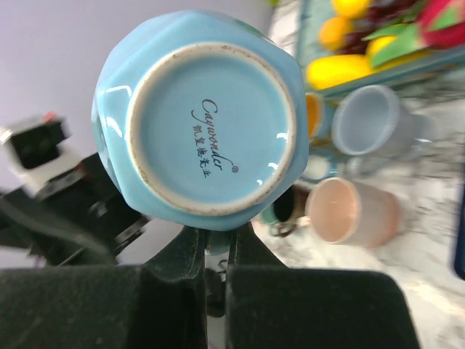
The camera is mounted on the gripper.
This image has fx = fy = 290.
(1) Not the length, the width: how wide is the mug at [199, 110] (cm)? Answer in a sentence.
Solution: The real-world width of the mug at [199, 110] is close to 7.0 cm.
